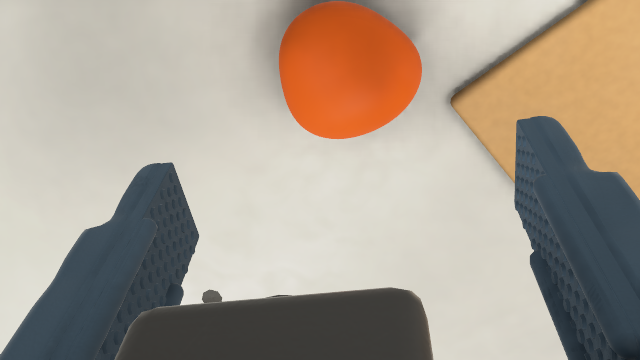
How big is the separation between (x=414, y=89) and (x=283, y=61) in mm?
56

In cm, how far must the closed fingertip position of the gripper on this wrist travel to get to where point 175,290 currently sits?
5.5

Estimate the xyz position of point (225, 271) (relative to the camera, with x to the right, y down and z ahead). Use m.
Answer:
(-0.060, 0.058, 0.345)

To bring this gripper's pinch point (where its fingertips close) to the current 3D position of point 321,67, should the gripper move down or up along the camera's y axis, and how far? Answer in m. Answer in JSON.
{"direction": "up", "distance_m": 0.045}

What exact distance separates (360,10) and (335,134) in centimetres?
5.2

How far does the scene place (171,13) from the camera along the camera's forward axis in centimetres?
25.7

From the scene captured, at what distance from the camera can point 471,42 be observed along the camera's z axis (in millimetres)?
258

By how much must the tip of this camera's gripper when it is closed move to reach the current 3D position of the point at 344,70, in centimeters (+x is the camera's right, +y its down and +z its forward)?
(0.2, -4.3, 5.4)

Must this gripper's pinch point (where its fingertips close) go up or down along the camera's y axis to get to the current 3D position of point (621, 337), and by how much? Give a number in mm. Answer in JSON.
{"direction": "down", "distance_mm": 23}

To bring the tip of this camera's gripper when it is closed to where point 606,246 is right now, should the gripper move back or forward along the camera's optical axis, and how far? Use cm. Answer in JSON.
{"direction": "back", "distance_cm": 5.9}

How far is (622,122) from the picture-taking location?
26.7 cm

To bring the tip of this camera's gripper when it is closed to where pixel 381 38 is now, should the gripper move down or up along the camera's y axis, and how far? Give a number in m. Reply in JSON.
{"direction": "up", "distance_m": 0.057}

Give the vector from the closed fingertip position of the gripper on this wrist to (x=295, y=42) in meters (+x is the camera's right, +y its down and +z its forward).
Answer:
(-0.017, -0.056, 0.062)

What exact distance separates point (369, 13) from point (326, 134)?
5.3 centimetres

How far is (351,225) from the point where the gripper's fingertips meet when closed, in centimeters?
16.4

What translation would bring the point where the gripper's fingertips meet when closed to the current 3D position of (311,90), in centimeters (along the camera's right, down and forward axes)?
(-1.0, -3.6, 6.0)

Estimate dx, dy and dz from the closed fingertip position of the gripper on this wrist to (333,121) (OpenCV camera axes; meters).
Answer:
(-0.002, -0.025, 0.065)

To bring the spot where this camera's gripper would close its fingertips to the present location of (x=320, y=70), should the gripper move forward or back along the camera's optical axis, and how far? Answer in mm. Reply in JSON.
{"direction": "forward", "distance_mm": 56}

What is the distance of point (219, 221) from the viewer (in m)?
0.323

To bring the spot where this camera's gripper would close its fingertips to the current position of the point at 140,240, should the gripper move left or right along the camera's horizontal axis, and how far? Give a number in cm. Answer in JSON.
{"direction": "left", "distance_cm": 4.9}
